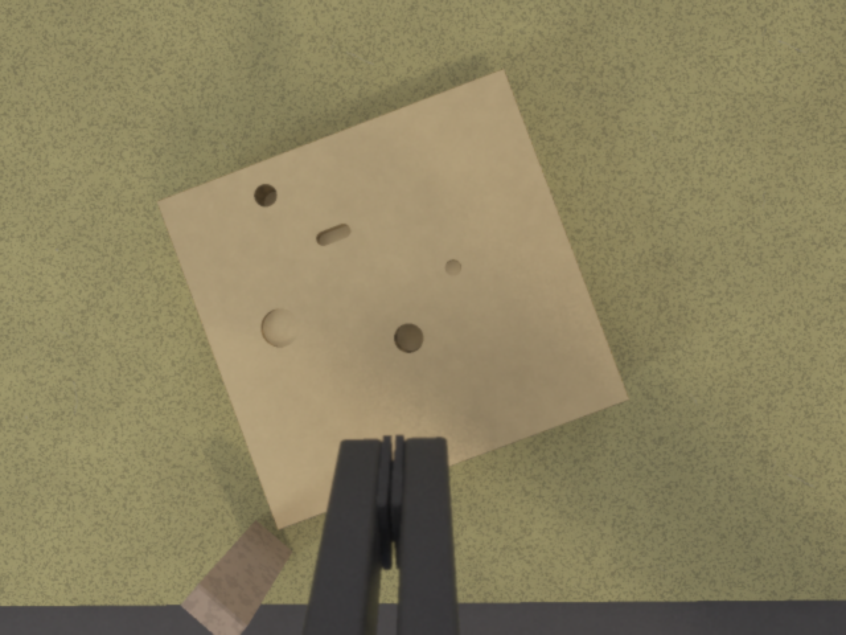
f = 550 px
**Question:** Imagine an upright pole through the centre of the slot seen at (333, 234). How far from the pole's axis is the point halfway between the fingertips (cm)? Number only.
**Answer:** 7.9

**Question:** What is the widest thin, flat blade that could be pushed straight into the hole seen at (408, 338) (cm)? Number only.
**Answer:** 1.2

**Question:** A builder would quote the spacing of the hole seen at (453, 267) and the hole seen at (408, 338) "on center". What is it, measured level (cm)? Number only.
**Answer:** 3.3

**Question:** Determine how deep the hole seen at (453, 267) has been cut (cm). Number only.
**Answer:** 0.4

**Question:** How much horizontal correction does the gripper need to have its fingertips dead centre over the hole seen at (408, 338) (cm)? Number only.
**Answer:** 3.1

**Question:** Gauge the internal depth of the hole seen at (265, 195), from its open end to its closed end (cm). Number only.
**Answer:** 1.4

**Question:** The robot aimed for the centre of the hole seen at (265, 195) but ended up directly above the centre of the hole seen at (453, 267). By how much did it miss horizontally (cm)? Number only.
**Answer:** 8.1

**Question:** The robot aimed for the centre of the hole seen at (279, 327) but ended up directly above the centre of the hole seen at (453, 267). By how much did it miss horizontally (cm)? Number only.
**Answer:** 7.4

